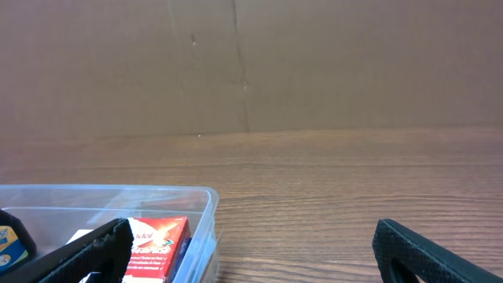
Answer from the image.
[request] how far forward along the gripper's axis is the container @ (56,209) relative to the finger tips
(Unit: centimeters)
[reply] 18.6cm
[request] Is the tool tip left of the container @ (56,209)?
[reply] Nope
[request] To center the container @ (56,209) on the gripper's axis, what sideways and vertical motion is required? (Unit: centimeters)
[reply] Left by 24.9cm, down by 14.5cm
